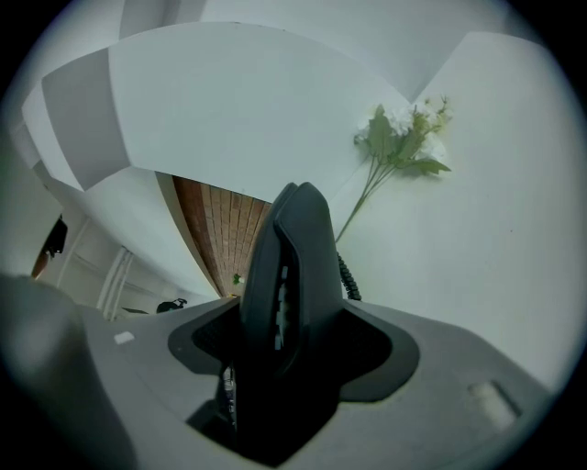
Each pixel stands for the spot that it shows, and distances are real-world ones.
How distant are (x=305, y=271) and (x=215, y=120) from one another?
367 mm

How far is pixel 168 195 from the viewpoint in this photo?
0.498 metres

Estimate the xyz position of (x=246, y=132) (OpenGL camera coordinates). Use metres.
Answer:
(-0.109, 0.229, -0.268)

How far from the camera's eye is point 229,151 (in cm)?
30.8

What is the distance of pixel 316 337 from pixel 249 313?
45mm

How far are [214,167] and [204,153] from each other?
0.047 metres

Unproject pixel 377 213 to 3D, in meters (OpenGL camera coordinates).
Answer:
(0.183, 0.044, -0.278)

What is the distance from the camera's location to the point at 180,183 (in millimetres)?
540

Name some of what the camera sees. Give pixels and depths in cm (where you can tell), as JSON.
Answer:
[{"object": "table", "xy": [477, 257]}, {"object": "flowers", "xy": [399, 138]}, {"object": "telephone", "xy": [292, 275], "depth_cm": 8.9}, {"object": "cord", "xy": [348, 275]}]

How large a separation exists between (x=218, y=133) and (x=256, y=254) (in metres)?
0.346

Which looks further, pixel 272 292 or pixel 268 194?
pixel 268 194

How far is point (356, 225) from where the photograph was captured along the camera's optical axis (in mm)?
329

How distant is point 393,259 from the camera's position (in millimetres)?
215

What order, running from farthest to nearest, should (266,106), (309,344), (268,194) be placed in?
(268,194), (266,106), (309,344)

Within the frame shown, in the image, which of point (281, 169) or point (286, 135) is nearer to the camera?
point (286, 135)

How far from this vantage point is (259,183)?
39.1cm

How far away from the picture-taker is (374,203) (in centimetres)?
29.0

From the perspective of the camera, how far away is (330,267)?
9.8 centimetres
